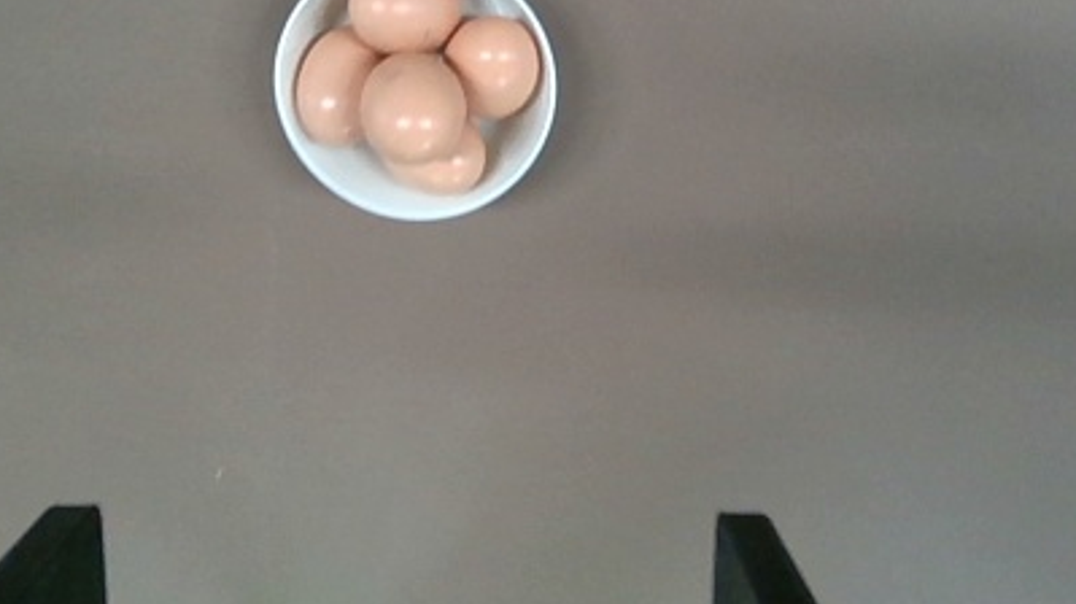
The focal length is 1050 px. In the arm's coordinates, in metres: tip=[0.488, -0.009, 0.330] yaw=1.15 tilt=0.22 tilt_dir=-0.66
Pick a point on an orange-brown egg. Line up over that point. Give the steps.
Orange-brown egg: pixel (494, 55)
Spot straight below the gripper: (489, 77)
Gap right in the picture ≈ 0.002 m
Gap up in the picture ≈ 0.008 m
Picture right, in the arm's axes = (cos(yaw), sin(yaw)) = (cos(1.15), sin(1.15)) = (0.408, 0.913)
Picture up, in the arm's axes = (-sin(yaw), cos(yaw)) = (-0.913, 0.408)
Move = gap right × picture right + gap up × picture up = 0.002 × (0.408, 0.913) + 0.008 × (-0.913, 0.408) = (-0.006, 0.005) m
Goal = tip + move = (0.488, -0.009) + (-0.006, 0.005) = (0.482, -0.004) m
Distance to move = √((-0.006)² + 0.005²) = 0.008 m
Already lined up (within 0.02 m)? 0.008 < 0.02, so yes
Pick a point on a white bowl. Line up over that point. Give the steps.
White bowl: pixel (351, 171)
Spot straight below the gripper: (489, 77)
Gap right in the picture ≈ -0.062 m
Gap up in the picture ≈ -0.046 m
Picture right, in the arm's axes = (cos(yaw), sin(yaw)) = (cos(1.15), sin(1.15)) = (0.408, 0.913)
Picture up, in the arm's axes = (-sin(yaw), cos(yaw)) = (-0.913, 0.408)
Move = gap right × picture right + gap up × picture up = -0.062 × (0.408, 0.913) + (-0.046) × (-0.913, 0.408) = (0.017, -0.075) m
Goal = tip + move = (0.488, -0.009) + (0.017, -0.075) = (0.505, -0.084) m
Distance to move = √(0.017² + (-0.075)²) = 0.077 m
Already lined up (within 0.02 m)? 0.077 ≥ 0.02, so no
